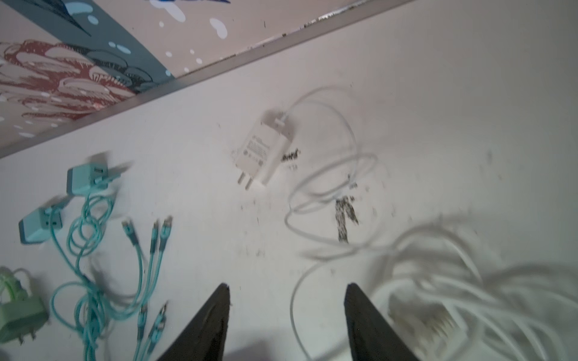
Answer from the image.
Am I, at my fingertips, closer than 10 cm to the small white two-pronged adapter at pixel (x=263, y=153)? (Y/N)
N.
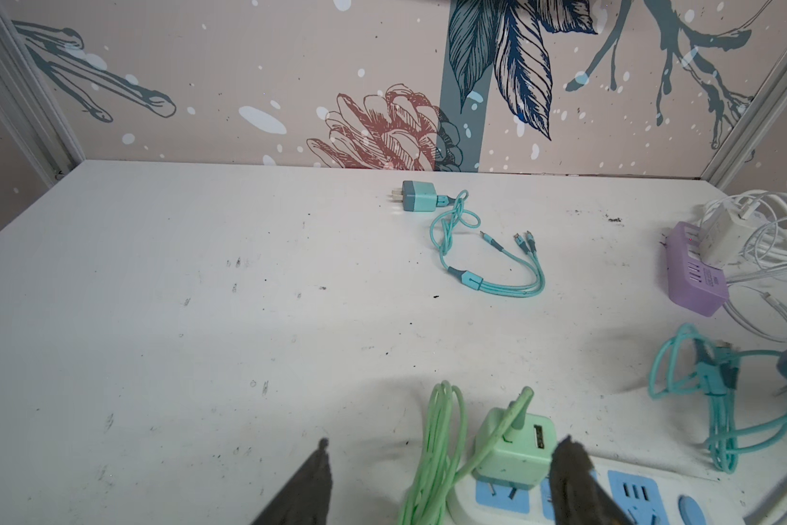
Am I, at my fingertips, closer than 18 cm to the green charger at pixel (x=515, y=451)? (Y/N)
Y.
